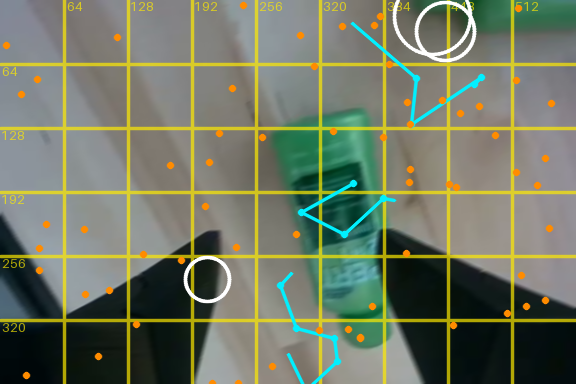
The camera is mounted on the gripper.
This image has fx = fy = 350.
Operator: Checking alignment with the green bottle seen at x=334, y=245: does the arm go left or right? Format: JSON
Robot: {"estimate": "right"}
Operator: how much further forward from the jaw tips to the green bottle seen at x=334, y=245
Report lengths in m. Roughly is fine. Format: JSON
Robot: {"estimate_m": 0.02}
